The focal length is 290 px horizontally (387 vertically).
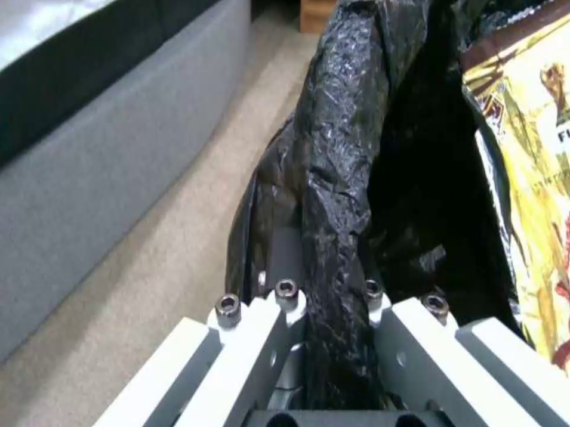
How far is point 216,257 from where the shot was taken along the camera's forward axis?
0.492 m

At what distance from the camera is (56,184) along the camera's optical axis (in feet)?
1.245

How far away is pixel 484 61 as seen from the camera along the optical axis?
11.3 centimetres

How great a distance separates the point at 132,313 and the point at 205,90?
1.262 ft

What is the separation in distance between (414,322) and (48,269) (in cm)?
48.5

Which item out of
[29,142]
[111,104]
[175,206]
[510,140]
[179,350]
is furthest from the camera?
[175,206]

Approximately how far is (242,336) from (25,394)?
1.474 ft

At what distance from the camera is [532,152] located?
0.345 feet

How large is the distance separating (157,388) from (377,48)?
0.386 ft

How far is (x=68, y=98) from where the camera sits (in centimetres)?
37.4

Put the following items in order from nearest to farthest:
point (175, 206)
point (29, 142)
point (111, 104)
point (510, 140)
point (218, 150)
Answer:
point (510, 140)
point (29, 142)
point (111, 104)
point (175, 206)
point (218, 150)

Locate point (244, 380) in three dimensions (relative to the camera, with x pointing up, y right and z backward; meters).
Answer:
(-0.029, -0.009, -0.068)

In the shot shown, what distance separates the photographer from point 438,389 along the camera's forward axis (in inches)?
2.67

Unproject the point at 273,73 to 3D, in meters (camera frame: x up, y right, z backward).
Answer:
(0.325, -0.037, -0.905)

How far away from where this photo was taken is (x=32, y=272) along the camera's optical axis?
381mm

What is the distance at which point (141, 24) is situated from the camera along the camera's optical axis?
0.464m

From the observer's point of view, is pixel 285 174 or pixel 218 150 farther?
pixel 218 150

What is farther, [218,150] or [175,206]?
[218,150]

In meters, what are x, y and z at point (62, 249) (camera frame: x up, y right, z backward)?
(-0.038, -0.315, -0.411)

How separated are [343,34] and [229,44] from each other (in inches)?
27.60

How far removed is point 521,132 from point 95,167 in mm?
486

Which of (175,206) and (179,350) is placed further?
(175,206)

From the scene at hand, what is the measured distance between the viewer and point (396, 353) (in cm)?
8.5
